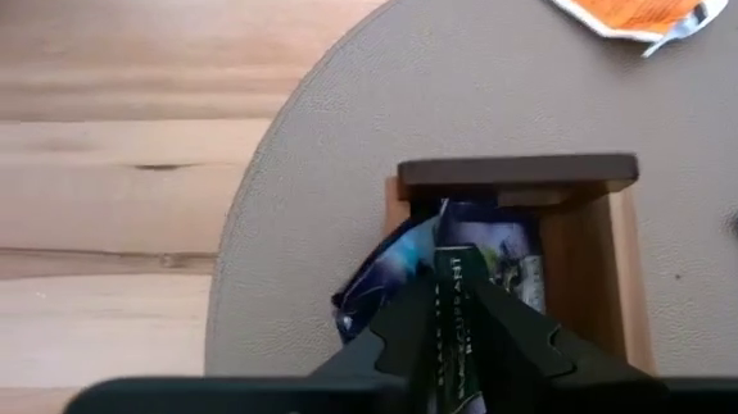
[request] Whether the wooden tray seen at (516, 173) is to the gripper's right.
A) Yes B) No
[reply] A) Yes
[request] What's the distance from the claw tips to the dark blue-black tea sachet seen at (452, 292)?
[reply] 0.8cm
